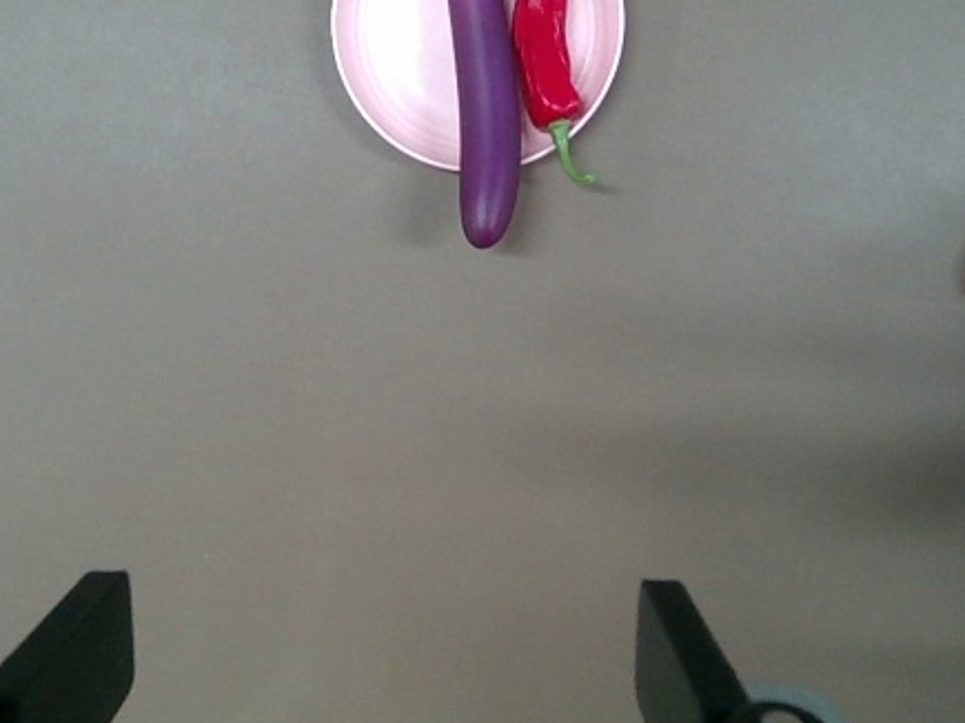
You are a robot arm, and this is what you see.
What's the approach-axis offset to the long purple eggplant from the fingertips? Use inches.
=> 16.0
What lateral correction lines the TCP up with the long purple eggplant? Use inches.
=> right by 1.6
